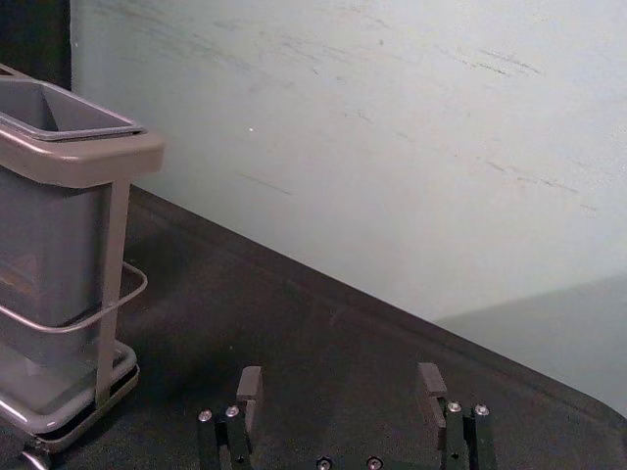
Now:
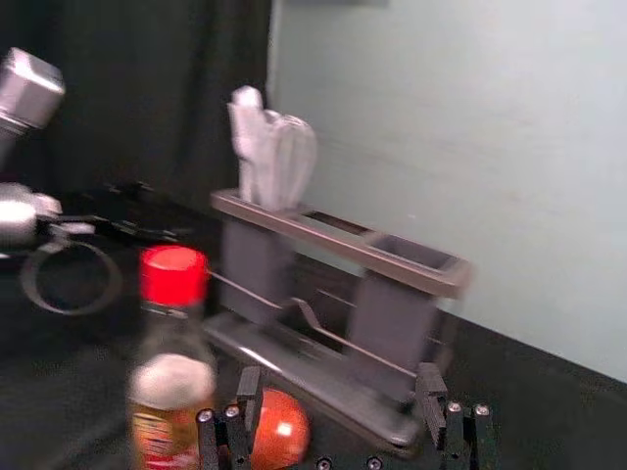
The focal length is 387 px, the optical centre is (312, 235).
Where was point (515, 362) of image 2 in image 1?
[310, 299]
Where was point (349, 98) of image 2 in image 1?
out of view
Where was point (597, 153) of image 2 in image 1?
[444, 70]
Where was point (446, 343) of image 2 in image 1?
[230, 276]
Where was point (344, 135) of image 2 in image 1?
[170, 15]
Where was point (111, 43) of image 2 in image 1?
out of view
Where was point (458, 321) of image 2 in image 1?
[258, 250]
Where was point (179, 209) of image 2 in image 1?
out of view
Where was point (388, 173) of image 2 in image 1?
[224, 73]
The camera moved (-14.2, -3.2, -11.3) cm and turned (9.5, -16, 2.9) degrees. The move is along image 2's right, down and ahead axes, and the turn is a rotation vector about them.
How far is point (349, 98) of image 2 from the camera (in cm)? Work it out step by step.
Same point in image 1: out of view, so can't triangulate
Estimated depth ~ 89.1 cm
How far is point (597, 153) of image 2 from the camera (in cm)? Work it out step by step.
Same point in image 1: (444, 70)
Lens distortion: small
Without the rotation = (444, 70) rotated by (-9.5, 16, -2.9) degrees = (560, 115)
Shift in y = 115 - 153 = -38 px
Pixels from centre = 115 - 235 = -120 px
Depth = (focal length * move down - pixels from centre * move ahead) / shift = (387 * (-3.2) - (-120) * (-11.3)) / (-38) = (-1238.4 - 1356) / (-38) = -2594.4 / (-38) = 68.3 cm
